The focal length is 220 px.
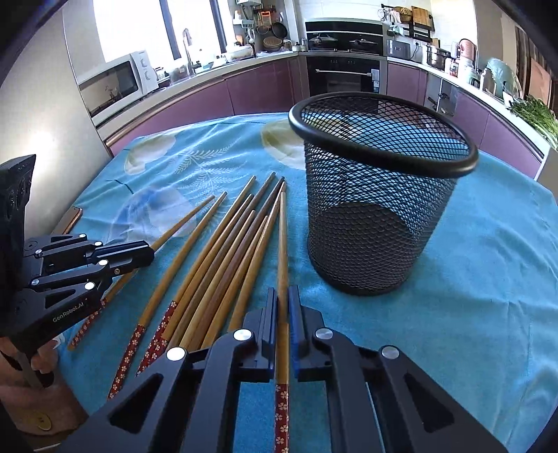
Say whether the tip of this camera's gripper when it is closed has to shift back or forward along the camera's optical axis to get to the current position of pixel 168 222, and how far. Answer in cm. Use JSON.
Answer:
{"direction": "forward", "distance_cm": 6.7}

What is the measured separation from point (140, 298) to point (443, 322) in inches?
8.82

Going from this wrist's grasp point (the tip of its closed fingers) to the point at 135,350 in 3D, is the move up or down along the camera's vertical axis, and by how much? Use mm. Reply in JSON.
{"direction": "down", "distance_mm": 44}

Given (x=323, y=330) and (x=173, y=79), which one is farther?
(x=173, y=79)

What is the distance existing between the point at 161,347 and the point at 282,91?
2011 mm

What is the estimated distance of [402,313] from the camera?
0.371 ft

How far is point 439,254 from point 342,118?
12.1 centimetres

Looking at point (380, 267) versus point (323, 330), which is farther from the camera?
point (380, 267)

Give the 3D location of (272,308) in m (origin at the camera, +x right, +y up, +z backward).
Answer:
(-0.003, -0.032, -0.099)

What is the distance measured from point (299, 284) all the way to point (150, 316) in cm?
11.3

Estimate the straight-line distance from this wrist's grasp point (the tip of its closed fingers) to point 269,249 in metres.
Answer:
0.044

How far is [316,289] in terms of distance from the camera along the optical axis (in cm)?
13.4

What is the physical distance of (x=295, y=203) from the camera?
0.607ft

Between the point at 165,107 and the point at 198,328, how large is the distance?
827mm

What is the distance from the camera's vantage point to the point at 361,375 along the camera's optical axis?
0.182ft

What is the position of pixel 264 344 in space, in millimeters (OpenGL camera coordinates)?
(-6, -40, -76)

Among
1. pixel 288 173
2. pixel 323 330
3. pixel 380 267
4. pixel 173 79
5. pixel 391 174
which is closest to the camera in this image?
pixel 391 174

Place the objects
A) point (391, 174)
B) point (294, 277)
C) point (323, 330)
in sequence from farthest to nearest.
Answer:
point (294, 277)
point (323, 330)
point (391, 174)

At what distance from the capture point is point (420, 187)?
61 millimetres

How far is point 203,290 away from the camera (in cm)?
14.0

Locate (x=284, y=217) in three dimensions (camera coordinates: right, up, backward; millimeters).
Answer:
(4, 19, -173)

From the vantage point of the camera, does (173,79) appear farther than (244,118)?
Yes

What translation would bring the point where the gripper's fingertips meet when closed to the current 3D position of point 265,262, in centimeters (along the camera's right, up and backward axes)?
(-1.1, 2.1, -2.3)

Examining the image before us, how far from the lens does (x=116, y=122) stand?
44.0 cm

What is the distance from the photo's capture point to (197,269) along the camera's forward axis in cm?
15.2

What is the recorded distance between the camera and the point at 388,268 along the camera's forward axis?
10.3 cm

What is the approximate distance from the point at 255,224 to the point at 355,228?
0.099 metres
